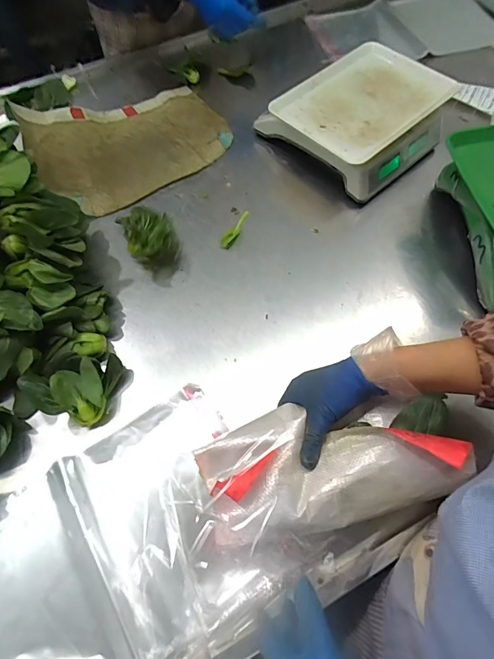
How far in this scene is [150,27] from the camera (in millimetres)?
728

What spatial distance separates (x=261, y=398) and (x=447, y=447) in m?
0.236

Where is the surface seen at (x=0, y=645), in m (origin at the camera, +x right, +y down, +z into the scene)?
(-0.254, 0.325, 0.389)

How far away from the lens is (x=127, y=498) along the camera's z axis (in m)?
0.454

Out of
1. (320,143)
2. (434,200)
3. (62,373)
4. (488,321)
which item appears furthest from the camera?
(434,200)

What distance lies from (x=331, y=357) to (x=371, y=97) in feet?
1.526

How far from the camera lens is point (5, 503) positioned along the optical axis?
1.524ft

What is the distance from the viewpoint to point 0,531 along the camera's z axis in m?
0.448

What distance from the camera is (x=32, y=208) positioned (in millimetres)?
517

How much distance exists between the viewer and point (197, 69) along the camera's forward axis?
0.802m

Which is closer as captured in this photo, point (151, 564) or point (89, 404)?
point (151, 564)

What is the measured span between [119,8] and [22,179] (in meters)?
0.443

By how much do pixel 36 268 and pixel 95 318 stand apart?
9.9 centimetres

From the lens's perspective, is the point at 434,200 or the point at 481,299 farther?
the point at 434,200

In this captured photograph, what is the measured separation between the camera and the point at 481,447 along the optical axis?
0.458 meters

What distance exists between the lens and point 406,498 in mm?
388

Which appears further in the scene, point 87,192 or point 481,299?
point 87,192

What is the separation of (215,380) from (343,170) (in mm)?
391

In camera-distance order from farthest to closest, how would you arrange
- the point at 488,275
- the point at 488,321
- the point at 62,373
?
the point at 488,275 → the point at 62,373 → the point at 488,321

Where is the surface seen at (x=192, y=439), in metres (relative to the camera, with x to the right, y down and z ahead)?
(-0.070, 0.143, 0.490)

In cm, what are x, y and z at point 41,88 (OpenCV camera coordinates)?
(-41.1, -48.1, 75.5)

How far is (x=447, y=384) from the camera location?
388 millimetres

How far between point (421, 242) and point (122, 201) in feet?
1.706
